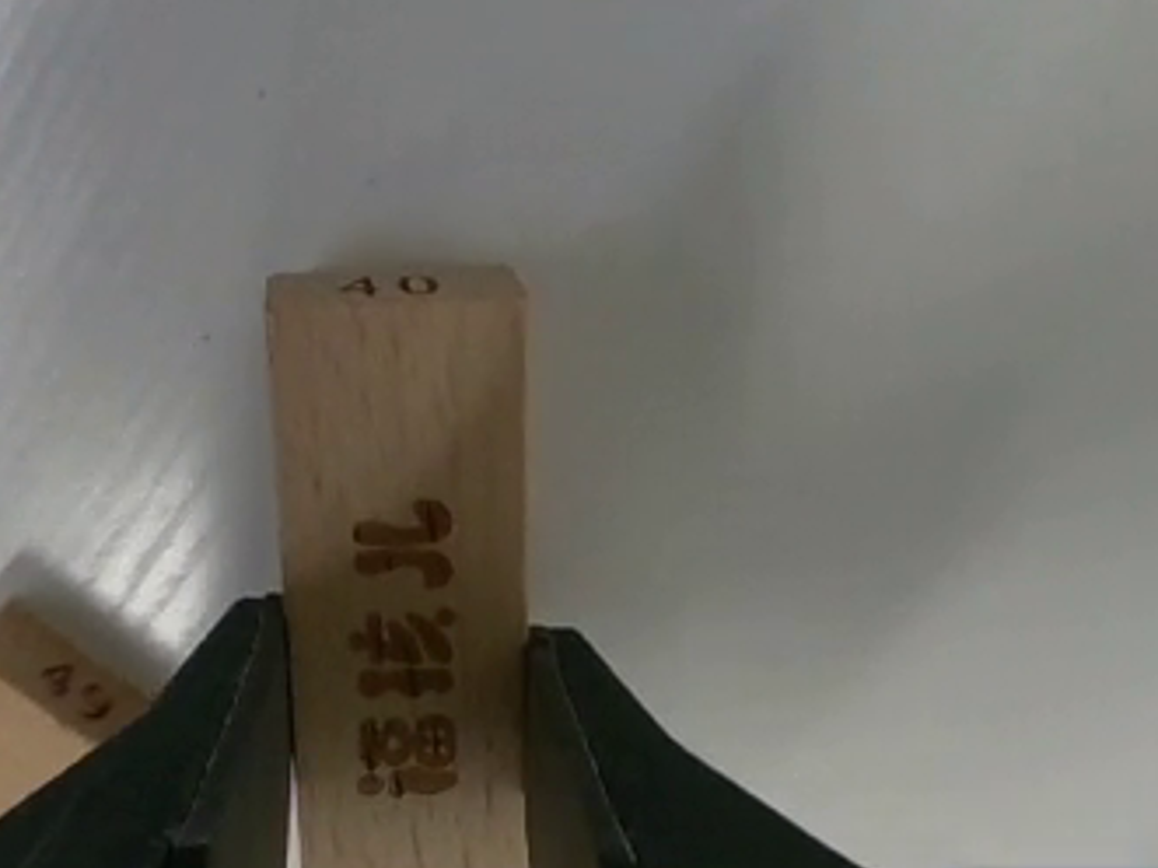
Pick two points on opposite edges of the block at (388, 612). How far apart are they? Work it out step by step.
Actual size: about 2.4 cm
Edge pixels: (290, 617), (527, 607)
Size in the image = sqrt((527 - 290)^2 + (617 - 607)^2) = 237 px
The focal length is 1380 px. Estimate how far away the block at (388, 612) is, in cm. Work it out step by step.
Distance from the camera = focal length * actual size / size in the image = 1380 * 2.4 / 237 = 14.0 cm
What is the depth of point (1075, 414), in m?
0.148
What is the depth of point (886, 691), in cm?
16.0
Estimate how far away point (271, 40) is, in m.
0.133
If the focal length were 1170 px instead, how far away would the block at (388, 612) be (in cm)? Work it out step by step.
Distance from the camera = focal length * actual size / size in the image = 1170 * 2.4 / 237 = 11.8 cm
